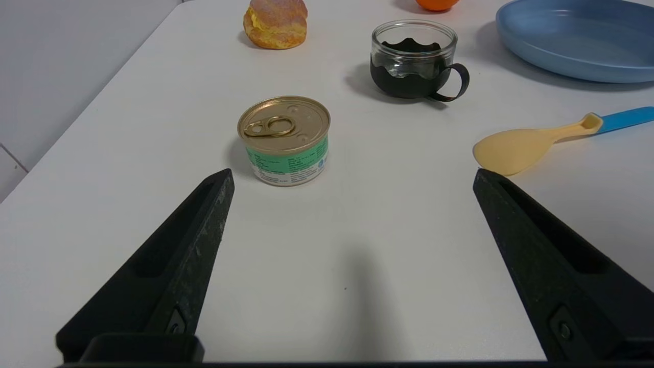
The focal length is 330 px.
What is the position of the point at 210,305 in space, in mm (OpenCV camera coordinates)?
(-63, 64, 177)

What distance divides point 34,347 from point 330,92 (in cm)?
28.0

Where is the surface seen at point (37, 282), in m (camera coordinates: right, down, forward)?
(-0.169, 0.056, 0.191)

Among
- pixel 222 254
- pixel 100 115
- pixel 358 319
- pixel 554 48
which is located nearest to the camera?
pixel 358 319

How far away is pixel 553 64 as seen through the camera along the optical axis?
31.6 cm

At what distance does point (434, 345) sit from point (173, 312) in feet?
0.428

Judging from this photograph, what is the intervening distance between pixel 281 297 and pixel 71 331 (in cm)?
12.4

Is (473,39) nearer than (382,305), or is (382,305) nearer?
(382,305)

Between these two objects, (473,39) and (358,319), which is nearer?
(358,319)

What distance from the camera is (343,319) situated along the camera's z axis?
0.168 m

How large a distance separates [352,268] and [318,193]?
6.3cm

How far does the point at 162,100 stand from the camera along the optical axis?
32.8 cm

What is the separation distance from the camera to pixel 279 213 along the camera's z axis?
0.219 meters

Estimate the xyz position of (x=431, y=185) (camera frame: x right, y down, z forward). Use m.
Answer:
(0.074, -0.001, 0.231)

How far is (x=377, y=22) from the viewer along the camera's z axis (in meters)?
0.448

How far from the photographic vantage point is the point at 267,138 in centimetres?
22.0

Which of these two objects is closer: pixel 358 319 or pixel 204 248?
pixel 204 248

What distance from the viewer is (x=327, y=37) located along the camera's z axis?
419mm

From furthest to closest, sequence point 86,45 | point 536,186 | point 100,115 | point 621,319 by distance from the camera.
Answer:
point 86,45
point 100,115
point 536,186
point 621,319

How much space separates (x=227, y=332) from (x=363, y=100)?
229 millimetres

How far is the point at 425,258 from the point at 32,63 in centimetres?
35.5

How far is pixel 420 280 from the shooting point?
182 millimetres

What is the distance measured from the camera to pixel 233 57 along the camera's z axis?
389 mm
